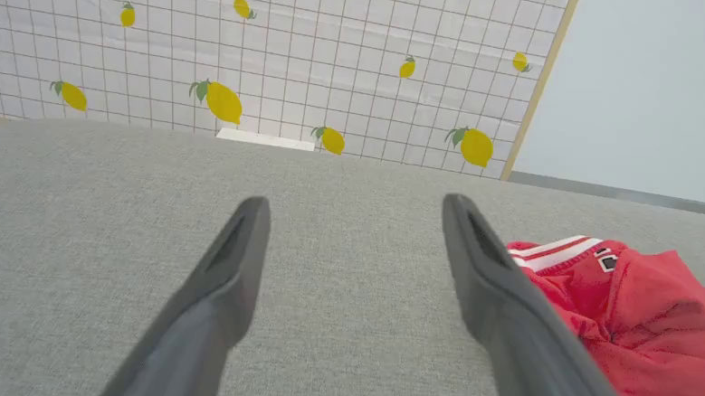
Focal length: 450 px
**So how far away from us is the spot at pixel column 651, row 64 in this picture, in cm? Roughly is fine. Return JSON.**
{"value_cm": 112}

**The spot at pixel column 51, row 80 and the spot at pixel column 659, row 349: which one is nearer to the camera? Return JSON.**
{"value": "spot at pixel column 659, row 349"}

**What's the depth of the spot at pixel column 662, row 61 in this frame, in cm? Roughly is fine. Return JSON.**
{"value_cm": 112}

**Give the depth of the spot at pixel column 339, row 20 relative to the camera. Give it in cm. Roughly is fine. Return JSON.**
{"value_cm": 89}

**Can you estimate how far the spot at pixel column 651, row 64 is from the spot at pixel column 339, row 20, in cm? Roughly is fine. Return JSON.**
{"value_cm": 82}

